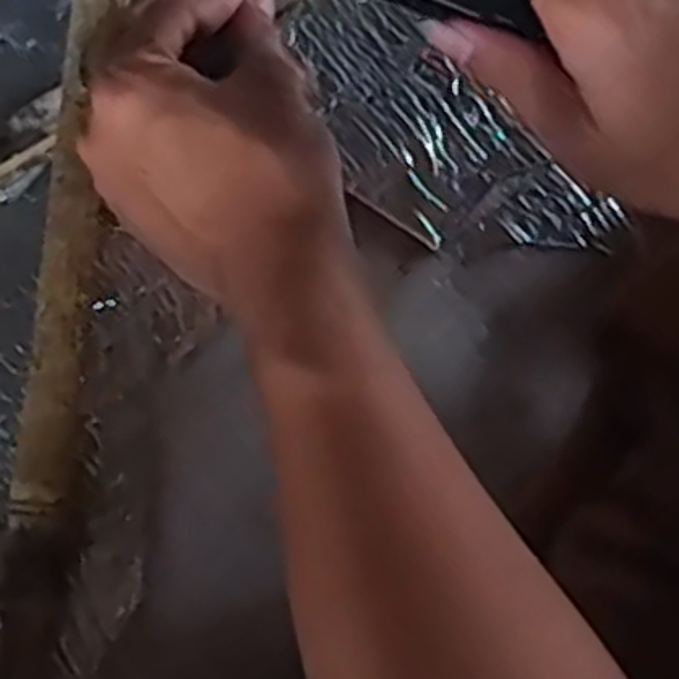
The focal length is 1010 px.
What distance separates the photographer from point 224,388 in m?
0.38

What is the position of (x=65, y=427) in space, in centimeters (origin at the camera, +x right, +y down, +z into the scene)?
(-9.7, 3.1, 35.4)

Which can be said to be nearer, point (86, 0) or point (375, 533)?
point (375, 533)

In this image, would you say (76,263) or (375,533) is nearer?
(375,533)

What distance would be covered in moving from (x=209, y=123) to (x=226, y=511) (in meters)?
0.14

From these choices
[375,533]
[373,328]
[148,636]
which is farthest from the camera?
[148,636]

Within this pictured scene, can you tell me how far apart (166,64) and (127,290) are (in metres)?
0.09

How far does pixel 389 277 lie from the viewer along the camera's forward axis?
15.05 inches

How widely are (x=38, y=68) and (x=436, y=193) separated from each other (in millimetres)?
162

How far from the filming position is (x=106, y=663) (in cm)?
35.3

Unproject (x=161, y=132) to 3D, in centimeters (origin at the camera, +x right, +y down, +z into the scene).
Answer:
(-5.8, -6.8, 32.3)

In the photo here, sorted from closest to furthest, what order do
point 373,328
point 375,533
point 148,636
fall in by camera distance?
point 375,533 < point 373,328 < point 148,636

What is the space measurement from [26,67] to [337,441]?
210 millimetres

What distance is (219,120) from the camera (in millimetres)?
320

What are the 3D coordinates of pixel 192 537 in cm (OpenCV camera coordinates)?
(-5.3, 7.1, 36.7)

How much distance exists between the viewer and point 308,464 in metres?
0.27

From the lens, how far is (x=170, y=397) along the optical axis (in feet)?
1.23

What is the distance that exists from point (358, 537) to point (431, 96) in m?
0.20

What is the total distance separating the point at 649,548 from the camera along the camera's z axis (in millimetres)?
335

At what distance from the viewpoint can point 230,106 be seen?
12.82 inches

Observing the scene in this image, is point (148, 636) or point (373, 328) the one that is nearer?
point (373, 328)

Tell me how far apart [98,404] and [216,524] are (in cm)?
6.1

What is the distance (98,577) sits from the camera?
1.170ft
